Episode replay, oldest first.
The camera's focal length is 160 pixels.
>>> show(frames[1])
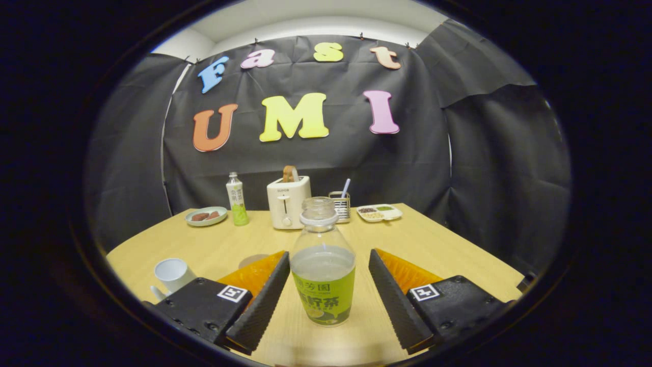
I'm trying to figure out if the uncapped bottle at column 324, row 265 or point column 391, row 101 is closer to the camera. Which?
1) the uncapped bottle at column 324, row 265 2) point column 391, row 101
1)

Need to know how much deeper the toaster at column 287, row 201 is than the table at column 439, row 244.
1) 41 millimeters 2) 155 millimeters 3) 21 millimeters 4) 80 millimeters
2)

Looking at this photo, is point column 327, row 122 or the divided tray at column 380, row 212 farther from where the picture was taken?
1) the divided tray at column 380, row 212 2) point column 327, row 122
2)

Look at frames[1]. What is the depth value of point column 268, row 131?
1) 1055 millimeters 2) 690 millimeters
2)

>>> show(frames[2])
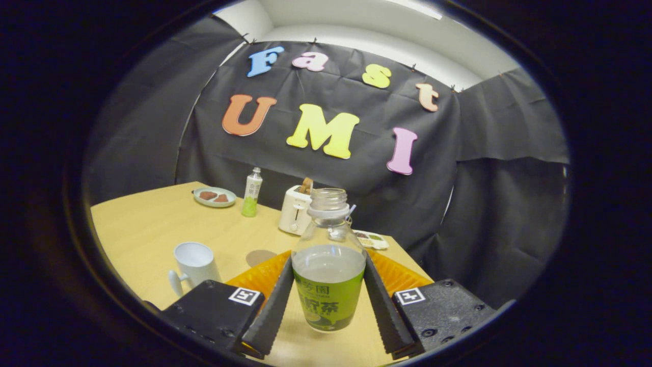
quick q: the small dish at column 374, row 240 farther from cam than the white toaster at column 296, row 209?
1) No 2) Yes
2)

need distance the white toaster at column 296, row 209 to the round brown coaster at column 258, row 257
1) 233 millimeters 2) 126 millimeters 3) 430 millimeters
1)

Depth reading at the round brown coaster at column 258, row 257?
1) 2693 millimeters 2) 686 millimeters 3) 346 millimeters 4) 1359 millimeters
3)

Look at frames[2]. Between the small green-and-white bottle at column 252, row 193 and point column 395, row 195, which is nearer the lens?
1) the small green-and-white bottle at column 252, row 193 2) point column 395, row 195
1)

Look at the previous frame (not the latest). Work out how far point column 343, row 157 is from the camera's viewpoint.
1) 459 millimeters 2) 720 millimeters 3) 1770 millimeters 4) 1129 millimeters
2)

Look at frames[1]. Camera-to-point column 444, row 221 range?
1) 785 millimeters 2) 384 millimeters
1)

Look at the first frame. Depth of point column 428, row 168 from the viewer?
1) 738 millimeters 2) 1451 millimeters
1)

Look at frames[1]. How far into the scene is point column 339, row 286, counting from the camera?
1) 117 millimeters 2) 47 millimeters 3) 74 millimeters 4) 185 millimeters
1)

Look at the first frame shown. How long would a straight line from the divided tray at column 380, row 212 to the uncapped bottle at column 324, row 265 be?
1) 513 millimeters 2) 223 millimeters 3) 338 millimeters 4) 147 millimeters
1)

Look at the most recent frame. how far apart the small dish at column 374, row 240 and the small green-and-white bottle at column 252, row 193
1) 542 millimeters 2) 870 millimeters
1)

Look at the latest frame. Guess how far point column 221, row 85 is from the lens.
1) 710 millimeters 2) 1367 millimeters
1)

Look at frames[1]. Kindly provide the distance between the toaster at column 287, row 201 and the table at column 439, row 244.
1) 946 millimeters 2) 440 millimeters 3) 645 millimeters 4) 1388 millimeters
2)

